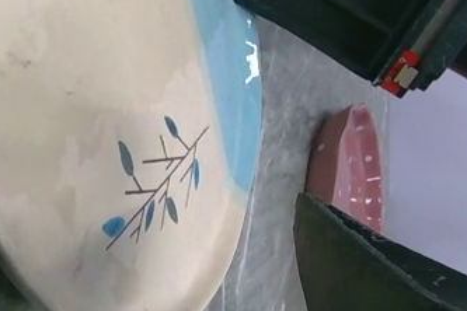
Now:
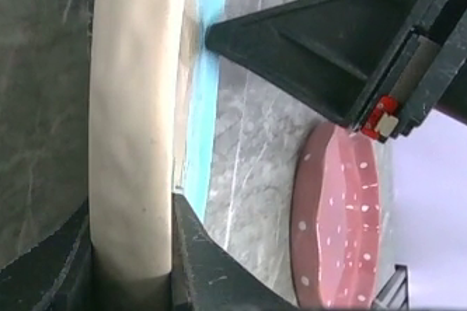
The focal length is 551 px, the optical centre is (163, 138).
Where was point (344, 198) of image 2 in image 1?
[350, 190]
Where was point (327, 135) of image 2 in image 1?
[340, 126]
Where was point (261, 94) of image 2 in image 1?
[282, 83]
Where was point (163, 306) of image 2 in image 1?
moved
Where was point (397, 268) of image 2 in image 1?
hidden
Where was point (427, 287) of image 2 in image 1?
hidden
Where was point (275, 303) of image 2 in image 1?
on the gripper
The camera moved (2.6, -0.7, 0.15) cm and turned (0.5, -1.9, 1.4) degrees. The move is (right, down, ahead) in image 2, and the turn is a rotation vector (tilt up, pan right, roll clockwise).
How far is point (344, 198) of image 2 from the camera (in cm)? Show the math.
Same point in image 1: (350, 190)
Lens distortion: small
With the camera's turn undone = (350, 190) rotated by (-0.5, 1.9, -1.4) degrees = (372, 191)
Parallax in x = 372 − 344 = 28 px
Pixels from centre = 372 − 163 = 209 px
Depth = (focal length × move right − pixels from centre × move ahead) ÷ parallax = (551 × 2.6 − 209 × 0.15) ÷ 28 = (1432.6 − 31.35) ÷ 28 = 1401.25 ÷ 28 = 50.0 cm
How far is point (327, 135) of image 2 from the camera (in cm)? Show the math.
Same point in image 1: (340, 126)
Lens distortion: small
With the camera's turn undone = (340, 126) rotated by (-0.5, 1.9, -1.4) degrees = (360, 126)
Parallax in x = 360 − 327 = 33 px
Pixels from centre = 360 − 163 = 197 px
Depth = (focal length × move right − pixels from centre × move ahead) ÷ parallax = (551 × 2.6 − 197 × 0.15) ÷ 33 = (1432.6 − 29.55) ÷ 33 = 1403.05 ÷ 33 = 42.5 cm
